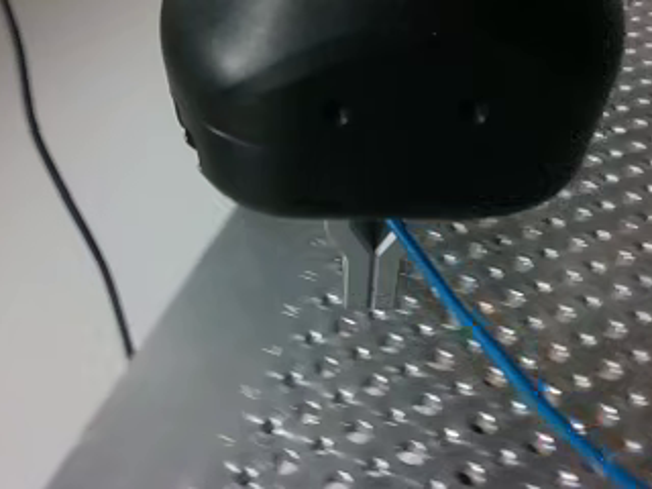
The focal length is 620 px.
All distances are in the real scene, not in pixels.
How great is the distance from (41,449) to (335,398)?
0.398 ft

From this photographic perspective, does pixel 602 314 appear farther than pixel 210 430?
Yes

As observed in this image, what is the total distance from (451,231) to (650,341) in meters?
0.093

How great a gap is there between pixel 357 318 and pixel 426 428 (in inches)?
2.10

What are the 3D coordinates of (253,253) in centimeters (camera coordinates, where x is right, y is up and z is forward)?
(-3.3, -0.4, 27.8)

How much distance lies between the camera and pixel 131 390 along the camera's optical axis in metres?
0.234

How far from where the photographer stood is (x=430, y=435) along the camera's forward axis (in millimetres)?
221

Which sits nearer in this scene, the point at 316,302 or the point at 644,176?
the point at 316,302

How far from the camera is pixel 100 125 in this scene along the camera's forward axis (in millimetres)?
360

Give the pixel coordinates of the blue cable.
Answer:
(498, 357)

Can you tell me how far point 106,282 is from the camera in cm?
29.8

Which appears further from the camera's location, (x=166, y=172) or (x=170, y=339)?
(x=166, y=172)

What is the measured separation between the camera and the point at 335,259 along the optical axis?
0.903 ft

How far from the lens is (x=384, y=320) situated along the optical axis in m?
0.254

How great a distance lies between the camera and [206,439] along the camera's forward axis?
221 mm

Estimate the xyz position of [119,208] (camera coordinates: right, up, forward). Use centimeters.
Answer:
(-10.4, 1.8, 31.3)

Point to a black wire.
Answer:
(78, 223)

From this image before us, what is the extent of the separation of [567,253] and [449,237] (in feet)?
0.170

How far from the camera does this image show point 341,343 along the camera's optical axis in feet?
0.810
